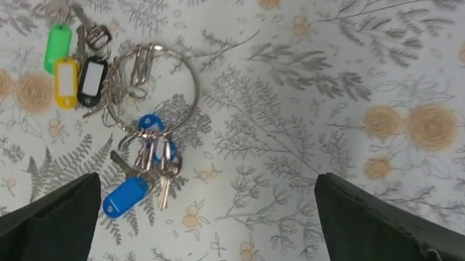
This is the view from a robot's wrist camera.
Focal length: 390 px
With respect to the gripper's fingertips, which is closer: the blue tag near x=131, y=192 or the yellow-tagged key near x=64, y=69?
the blue tag

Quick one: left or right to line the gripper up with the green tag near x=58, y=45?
left

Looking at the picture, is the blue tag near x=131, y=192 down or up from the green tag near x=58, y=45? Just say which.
down

